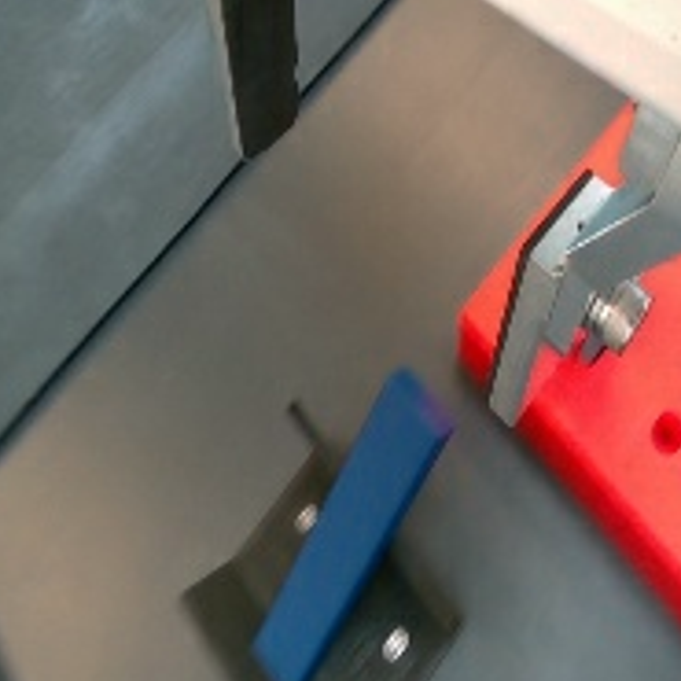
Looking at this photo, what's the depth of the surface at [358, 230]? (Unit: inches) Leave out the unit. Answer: 16.2
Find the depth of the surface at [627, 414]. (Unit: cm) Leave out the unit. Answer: 29.5
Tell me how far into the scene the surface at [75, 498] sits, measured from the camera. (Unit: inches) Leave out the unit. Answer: 15.4
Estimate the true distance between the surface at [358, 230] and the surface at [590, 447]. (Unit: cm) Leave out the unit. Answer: 19.4
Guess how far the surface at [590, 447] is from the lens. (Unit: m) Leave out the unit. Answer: 0.294
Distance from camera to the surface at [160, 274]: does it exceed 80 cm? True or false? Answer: false
